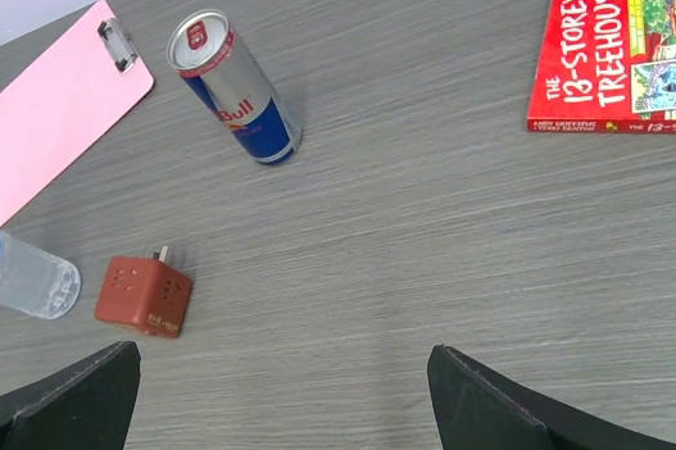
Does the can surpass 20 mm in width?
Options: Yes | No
Yes
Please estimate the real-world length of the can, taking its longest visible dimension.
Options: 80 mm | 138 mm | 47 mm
138 mm
